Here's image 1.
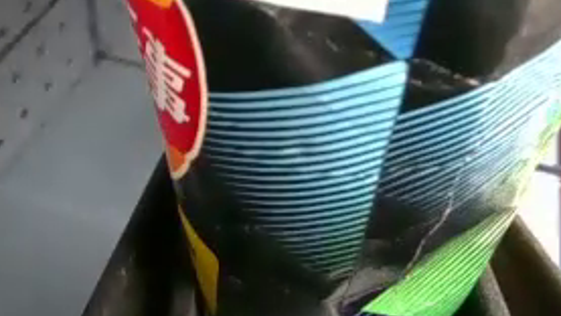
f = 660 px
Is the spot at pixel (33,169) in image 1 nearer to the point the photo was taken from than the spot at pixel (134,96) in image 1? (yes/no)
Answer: yes
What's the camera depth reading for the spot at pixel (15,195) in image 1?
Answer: about 337 millimetres
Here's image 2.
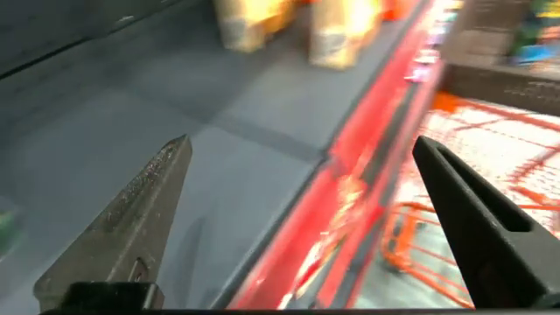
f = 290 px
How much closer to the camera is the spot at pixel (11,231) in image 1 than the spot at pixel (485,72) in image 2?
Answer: 176 millimetres
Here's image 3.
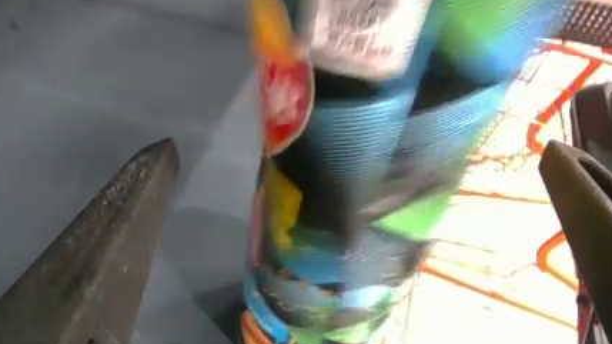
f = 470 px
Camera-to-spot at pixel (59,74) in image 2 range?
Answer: about 300 millimetres
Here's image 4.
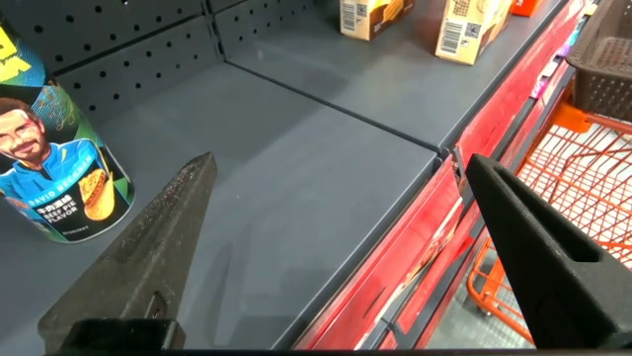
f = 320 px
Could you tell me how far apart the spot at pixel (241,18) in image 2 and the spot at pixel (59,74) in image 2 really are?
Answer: about 215 millimetres
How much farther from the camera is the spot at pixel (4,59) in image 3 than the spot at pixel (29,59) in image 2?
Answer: 53 millimetres
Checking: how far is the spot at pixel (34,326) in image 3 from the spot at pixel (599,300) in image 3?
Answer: about 106 millimetres
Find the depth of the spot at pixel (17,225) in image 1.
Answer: about 323 millimetres
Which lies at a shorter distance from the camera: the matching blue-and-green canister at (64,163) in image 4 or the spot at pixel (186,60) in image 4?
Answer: the matching blue-and-green canister at (64,163) in image 4
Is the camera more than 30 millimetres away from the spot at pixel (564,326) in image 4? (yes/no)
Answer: yes
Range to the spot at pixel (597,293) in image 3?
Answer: about 96 millimetres
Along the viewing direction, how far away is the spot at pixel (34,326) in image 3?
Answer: about 70 millimetres
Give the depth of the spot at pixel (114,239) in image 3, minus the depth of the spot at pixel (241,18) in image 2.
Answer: -276 millimetres
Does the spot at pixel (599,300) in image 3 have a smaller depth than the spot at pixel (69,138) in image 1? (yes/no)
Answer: yes
